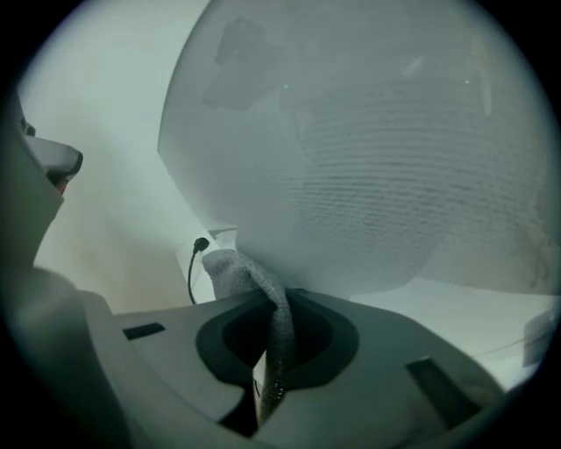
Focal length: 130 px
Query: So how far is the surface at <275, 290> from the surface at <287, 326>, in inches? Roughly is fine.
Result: 1 inch.
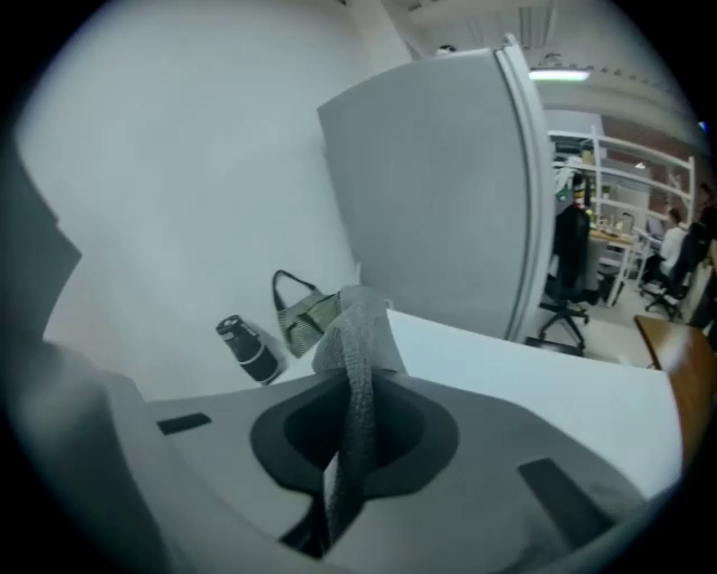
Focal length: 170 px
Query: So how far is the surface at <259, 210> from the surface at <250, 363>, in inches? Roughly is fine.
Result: 17 inches.
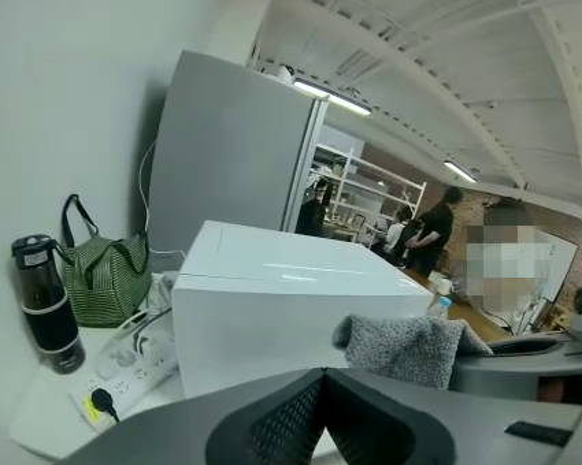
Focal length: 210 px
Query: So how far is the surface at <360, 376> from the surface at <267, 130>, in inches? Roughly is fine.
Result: 29 inches.
